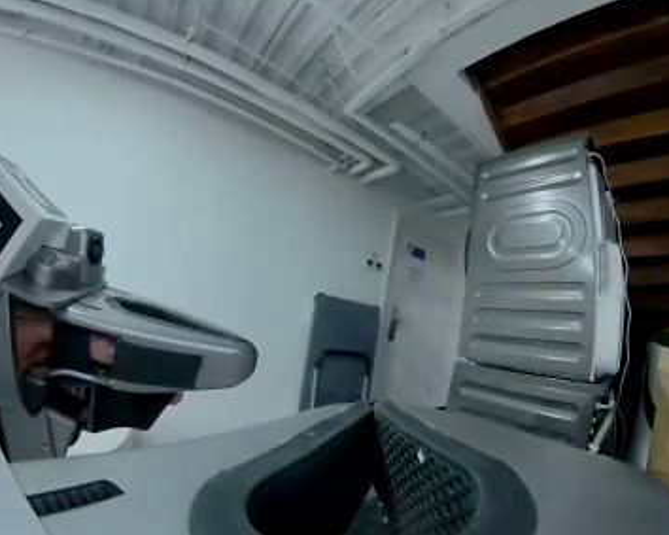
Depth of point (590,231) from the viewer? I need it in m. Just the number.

0.66

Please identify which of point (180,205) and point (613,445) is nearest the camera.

point (613,445)

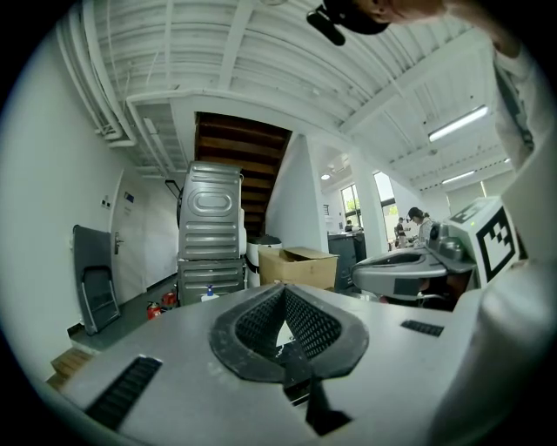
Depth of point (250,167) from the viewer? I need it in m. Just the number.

1.84

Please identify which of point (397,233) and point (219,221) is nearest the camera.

point (219,221)

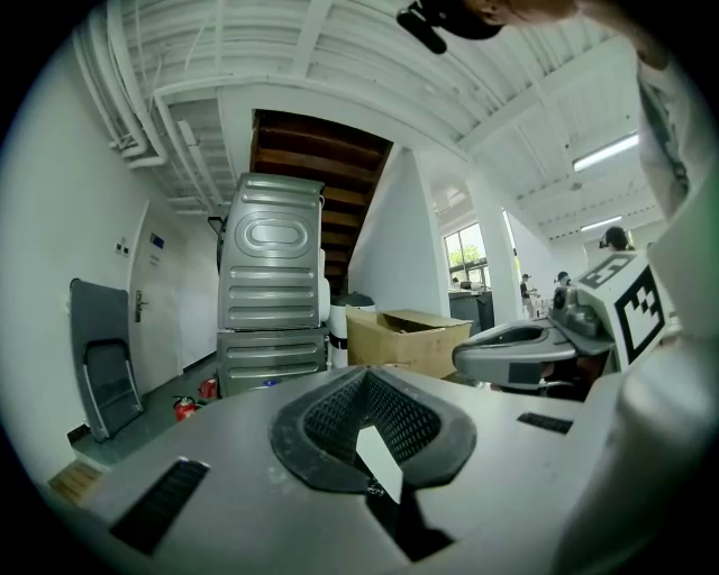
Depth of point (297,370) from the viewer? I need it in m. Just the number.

0.71

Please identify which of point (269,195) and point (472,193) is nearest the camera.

point (269,195)

